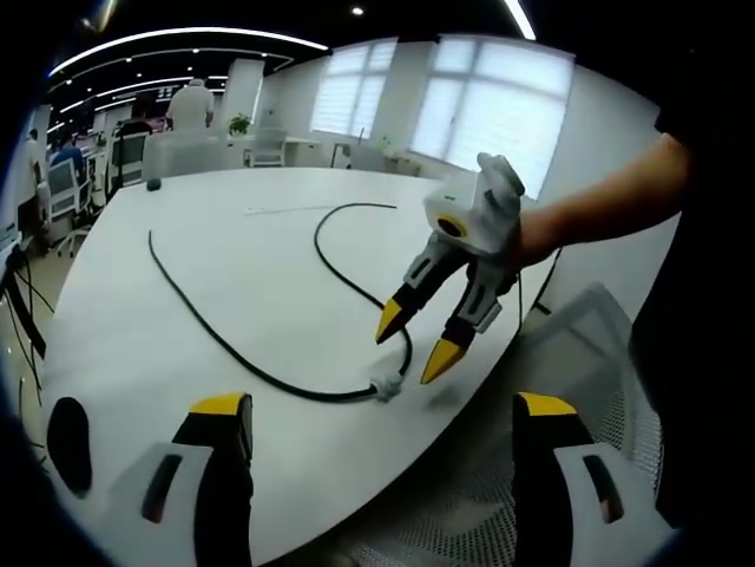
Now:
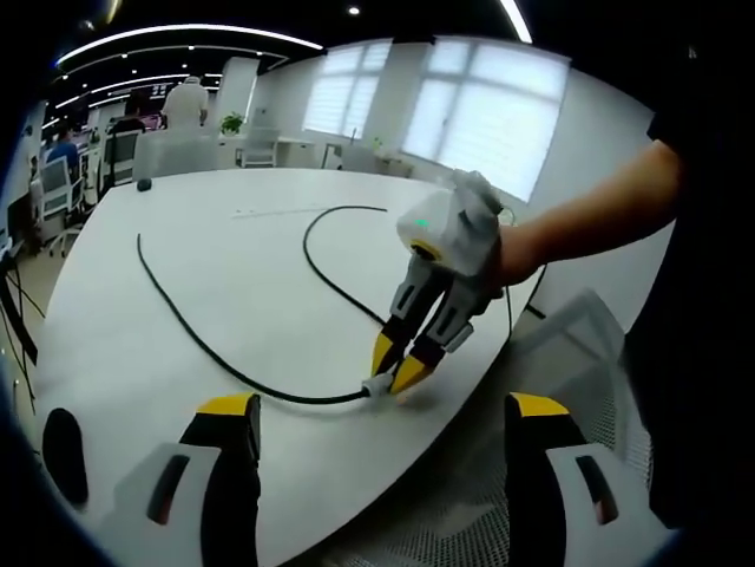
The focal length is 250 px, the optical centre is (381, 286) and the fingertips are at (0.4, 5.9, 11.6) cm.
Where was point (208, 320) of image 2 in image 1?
[222, 315]
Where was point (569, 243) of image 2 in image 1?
[583, 228]
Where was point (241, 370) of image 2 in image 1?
[252, 361]
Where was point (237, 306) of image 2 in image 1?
[250, 300]
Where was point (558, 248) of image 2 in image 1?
[574, 232]
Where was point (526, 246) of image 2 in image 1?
[544, 228]
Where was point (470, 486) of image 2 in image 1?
[477, 481]
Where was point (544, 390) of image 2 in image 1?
[552, 387]
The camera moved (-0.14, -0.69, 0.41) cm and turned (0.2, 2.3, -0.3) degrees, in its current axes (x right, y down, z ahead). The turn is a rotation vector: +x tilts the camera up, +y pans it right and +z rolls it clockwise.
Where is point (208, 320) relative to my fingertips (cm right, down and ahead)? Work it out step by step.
Same point in image 1: (222, 315)
Lens distortion: too large to triangulate
Depth by eye ≈ 25.4 cm
Right of the camera ≈ -21.5 cm
Down from the camera ≈ 4.2 cm
From the fingertips = (right, down, depth) - fingertips = (-21.5, 4.2, 25.4) - (0.4, 5.9, 11.6) = (-21.9, -1.7, 13.8) cm
Between the fingers? no
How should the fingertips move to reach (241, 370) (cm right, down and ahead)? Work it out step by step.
Same point in image 1: (252, 361)
Lens distortion: too large to triangulate
Depth by eye ≈ 22.0 cm
Right of the camera ≈ -14.6 cm
Down from the camera ≈ 8.7 cm
From the fingertips = (right, down, depth) - fingertips = (-14.6, 8.7, 22.0) - (0.4, 5.9, 11.6) = (-15.0, 2.8, 10.4) cm
Between the fingers? no
